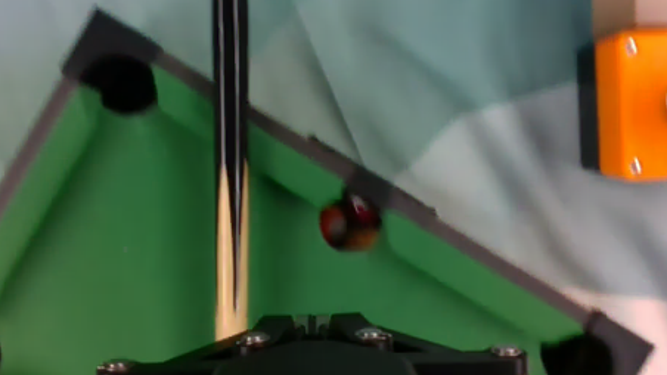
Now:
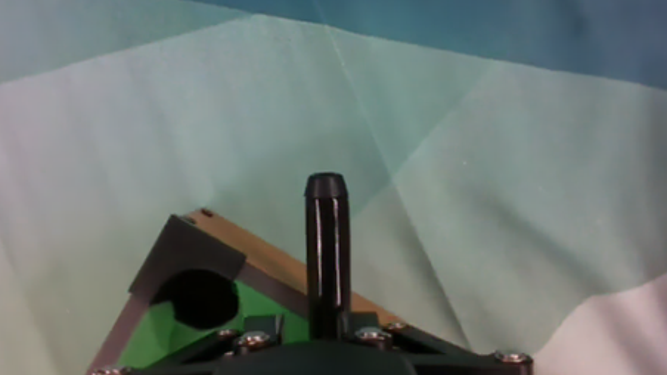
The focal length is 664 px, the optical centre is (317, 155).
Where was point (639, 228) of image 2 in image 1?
[505, 57]
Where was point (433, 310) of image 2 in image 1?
[329, 125]
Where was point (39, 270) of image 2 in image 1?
out of view
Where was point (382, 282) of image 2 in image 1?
[287, 100]
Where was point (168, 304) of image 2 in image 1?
[97, 90]
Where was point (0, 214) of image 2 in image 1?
out of view
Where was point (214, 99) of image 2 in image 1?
out of view
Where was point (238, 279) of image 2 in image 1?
[153, 62]
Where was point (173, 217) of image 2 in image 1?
[97, 10]
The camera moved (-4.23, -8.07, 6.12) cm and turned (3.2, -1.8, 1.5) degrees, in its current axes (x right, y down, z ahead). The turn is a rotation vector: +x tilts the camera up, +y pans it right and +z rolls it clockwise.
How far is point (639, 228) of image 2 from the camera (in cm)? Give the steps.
Same point in image 1: (505, 57)
Lens distortion: small
With the camera's turn undone = (505, 57) rotated by (-3.2, 1.8, -1.5) degrees = (524, 89)
Disparity in y = 89 - 228 = -139 px
Pixels from centre = 89 - 155 = -66 px
Depth = (focal length * move down - pixels from centre * move ahead) / disparity = (664 * (-8.07) - (-66) * 6.12) / (-139) = (-5358.48 - (-403.92)) / (-139) = -4954.56 / (-139) = 35.6 cm
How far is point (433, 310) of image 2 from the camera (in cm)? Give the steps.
Same point in image 1: (329, 125)
Lens distortion: small
With the camera's turn undone = (329, 125) rotated by (-3.2, 1.8, -1.5) degrees = (350, 162)
Disparity in y = 162 - 310 = -148 px
Pixels from centre = 162 - 155 = 7 px
Depth = (focal length * move down - pixels from centre * move ahead) / disparity = (664 * (-8.07) - 7 * 6.12) / (-148) = (-5358.48 - 42.84) / (-148) = -5401.32 / (-148) = 36.5 cm
